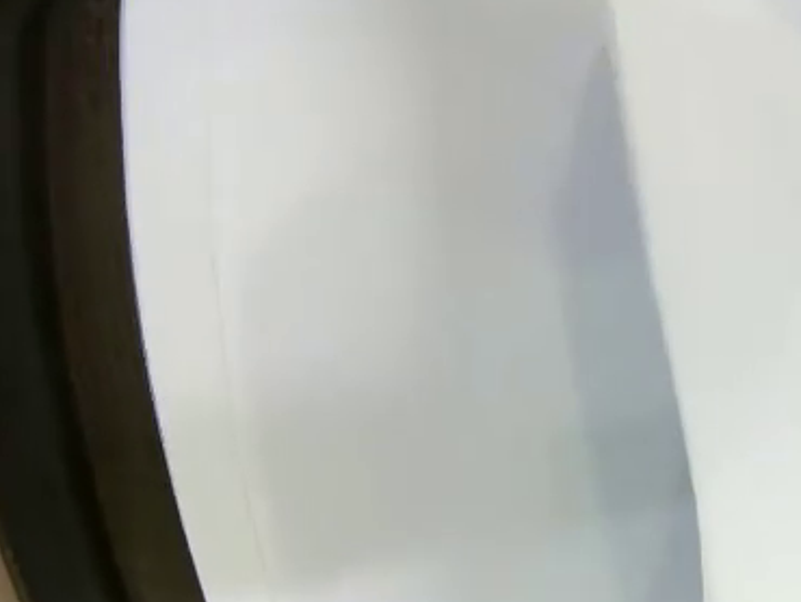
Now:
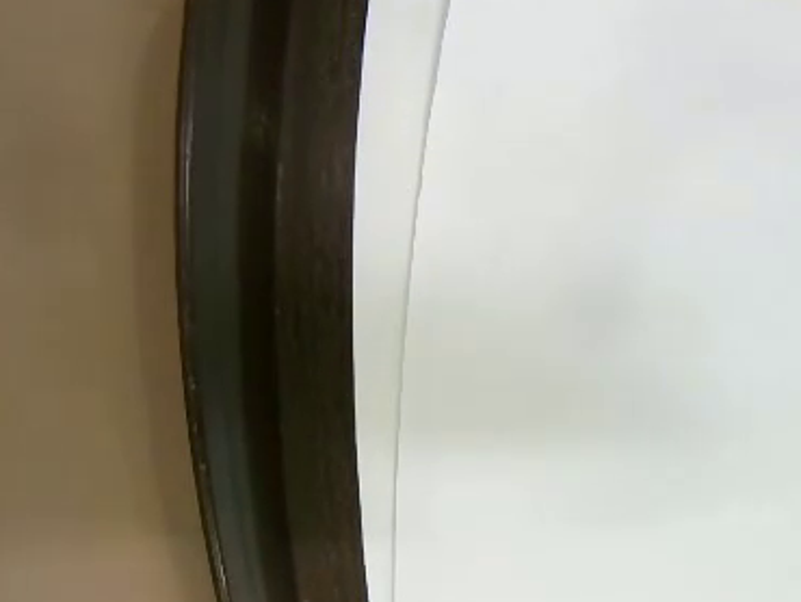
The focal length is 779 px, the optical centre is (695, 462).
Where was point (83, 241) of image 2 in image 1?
out of view
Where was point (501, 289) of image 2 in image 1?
[305, 323]
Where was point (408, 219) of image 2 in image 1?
[190, 263]
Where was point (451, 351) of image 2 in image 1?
[263, 400]
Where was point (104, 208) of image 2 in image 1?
out of view
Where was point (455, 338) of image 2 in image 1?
[264, 386]
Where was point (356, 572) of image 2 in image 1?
out of view
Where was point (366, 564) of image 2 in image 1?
out of view
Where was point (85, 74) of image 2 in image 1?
out of view
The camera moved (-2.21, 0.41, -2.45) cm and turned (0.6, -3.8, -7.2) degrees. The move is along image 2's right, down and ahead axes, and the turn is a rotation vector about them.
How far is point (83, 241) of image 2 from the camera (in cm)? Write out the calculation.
In image 1: out of view, so can't triangulate
Depth by eye ~ 12.5 cm
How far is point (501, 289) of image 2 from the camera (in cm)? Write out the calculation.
In image 1: (305, 323)
Lens distortion: too large to triangulate
Depth by eye ~ 18.0 cm
